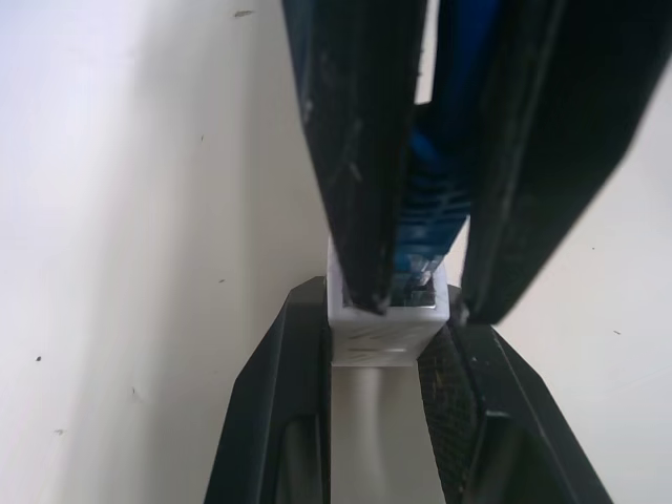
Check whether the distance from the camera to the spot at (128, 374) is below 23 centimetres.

yes

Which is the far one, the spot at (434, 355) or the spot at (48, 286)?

the spot at (48, 286)

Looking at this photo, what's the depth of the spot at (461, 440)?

about 6.5 centimetres

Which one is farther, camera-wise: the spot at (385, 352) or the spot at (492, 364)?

the spot at (385, 352)

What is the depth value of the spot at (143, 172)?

about 11.7 centimetres

